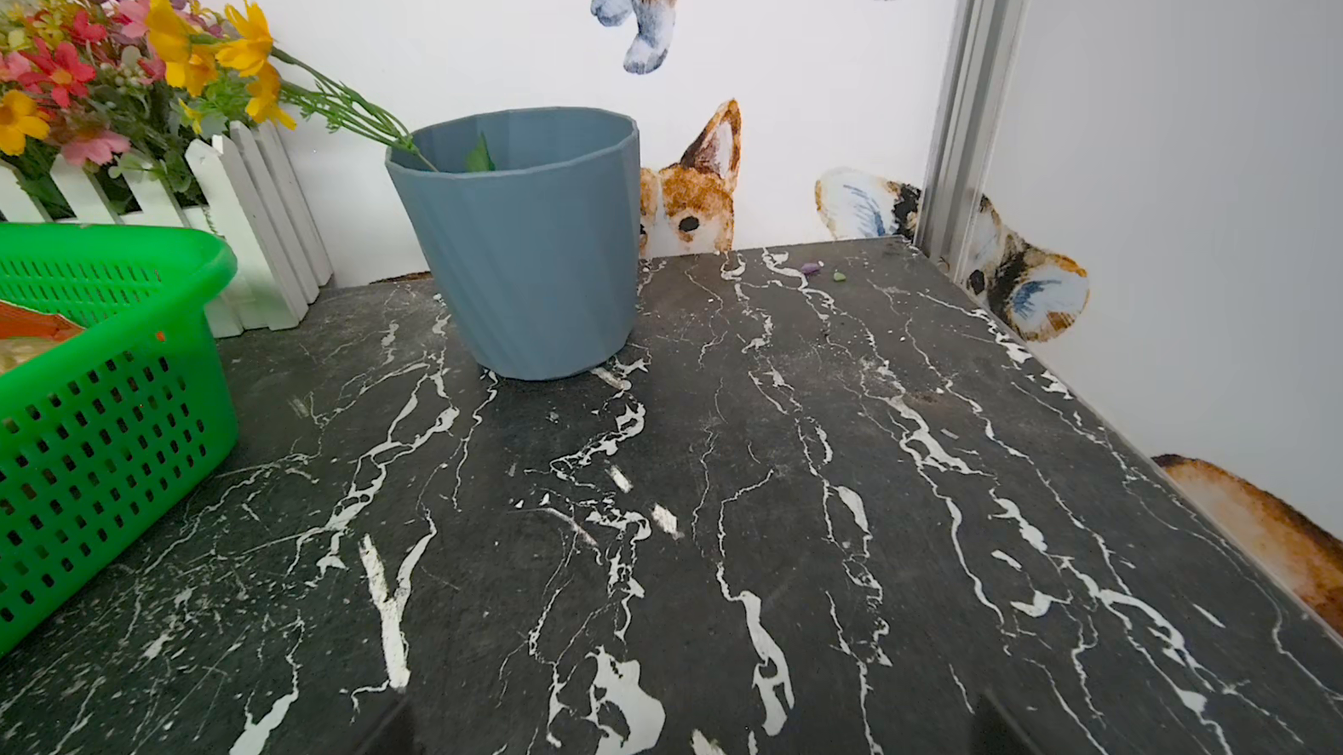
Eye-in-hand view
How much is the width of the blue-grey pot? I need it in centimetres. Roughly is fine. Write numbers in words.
eleven centimetres
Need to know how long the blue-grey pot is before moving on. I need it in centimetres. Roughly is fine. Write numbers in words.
seventeen centimetres
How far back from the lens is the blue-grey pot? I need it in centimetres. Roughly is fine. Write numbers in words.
twenty-nine centimetres
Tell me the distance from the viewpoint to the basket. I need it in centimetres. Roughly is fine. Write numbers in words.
twenty-one centimetres
